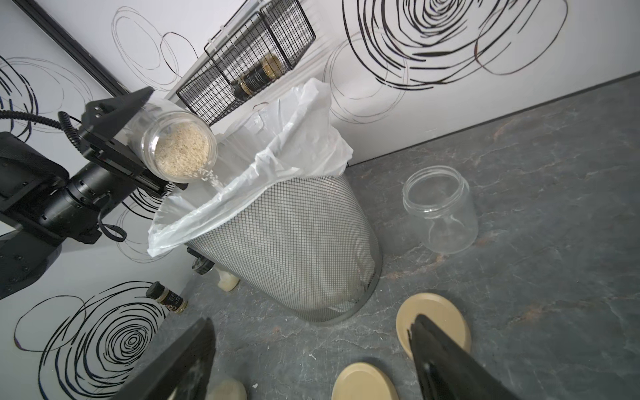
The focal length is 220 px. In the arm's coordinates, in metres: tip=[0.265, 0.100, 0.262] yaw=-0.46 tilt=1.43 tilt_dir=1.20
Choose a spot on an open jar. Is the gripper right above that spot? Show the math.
Open jar: pixel (180, 145)
Spot straight below the gripper: below the image
Error right in the image ~ -0.149 m
Error up in the image ~ 0.214 m
Image right, in the arm's axes = (cos(yaw), sin(yaw)) = (cos(-0.46), sin(-0.46)) = (0.896, -0.444)
Image up, in the arm's axes = (-sin(yaw), cos(yaw)) = (0.444, 0.896)
Move = error right * image right + error up * image up = -0.149 * (0.896, -0.444) + 0.214 * (0.444, 0.896) = (-0.038, 0.258) m
Target = tip + move = (0.265, 0.100) + (-0.038, 0.258) = (0.227, 0.358) m
Length of the move = sqrt((-0.038)**2 + 0.258**2) = 0.261 m
Lined up (within 0.02 m)? 0.261 >= 0.02, so no
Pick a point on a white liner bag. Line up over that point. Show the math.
White liner bag: pixel (294, 138)
Spot straight below the gripper: below the image
Error right in the image ~ -0.013 m
Error up in the image ~ 0.170 m
Image right, in the arm's axes = (cos(yaw), sin(yaw)) = (cos(-0.46), sin(-0.46)) = (0.896, -0.444)
Image up, in the arm's axes = (-sin(yaw), cos(yaw)) = (0.444, 0.896)
Move = error right * image right + error up * image up = -0.013 * (0.896, -0.444) + 0.170 * (0.444, 0.896) = (0.064, 0.158) m
Target = tip + move = (0.265, 0.100) + (0.064, 0.158) = (0.329, 0.258) m
Length of the move = sqrt(0.064**2 + 0.158**2) = 0.170 m
Lined up before the move (within 0.02 m)? 0.170 >= 0.02, so no
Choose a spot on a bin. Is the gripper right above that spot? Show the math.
Bin: pixel (294, 242)
Spot straight below the gripper: below the image
Error right in the image ~ -0.077 m
Error up in the image ~ 0.142 m
Image right, in the arm's axes = (cos(yaw), sin(yaw)) = (cos(-0.46), sin(-0.46)) = (0.896, -0.444)
Image up, in the arm's axes = (-sin(yaw), cos(yaw)) = (0.444, 0.896)
Move = error right * image right + error up * image up = -0.077 * (0.896, -0.444) + 0.142 * (0.444, 0.896) = (-0.006, 0.161) m
Target = tip + move = (0.265, 0.100) + (-0.006, 0.161) = (0.259, 0.261) m
Length of the move = sqrt((-0.006)**2 + 0.161**2) = 0.161 m
Lined up (within 0.02 m)? 0.161 >= 0.02, so no
